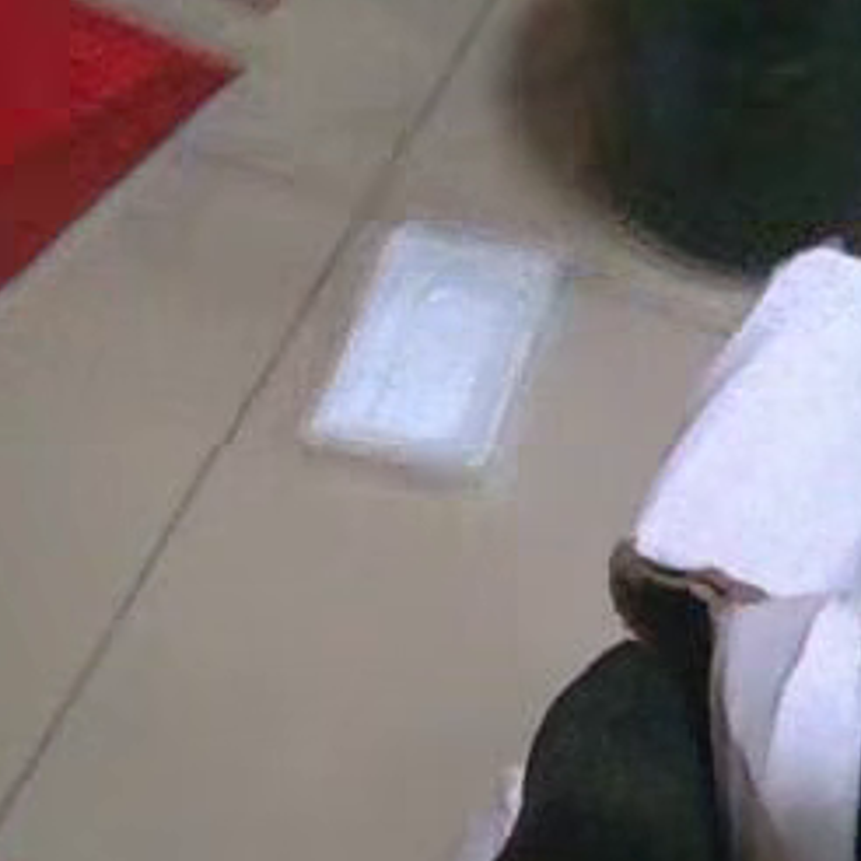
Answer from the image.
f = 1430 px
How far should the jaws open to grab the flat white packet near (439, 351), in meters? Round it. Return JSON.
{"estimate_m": 0.11}

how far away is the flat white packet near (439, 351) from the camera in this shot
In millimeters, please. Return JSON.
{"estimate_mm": 849}

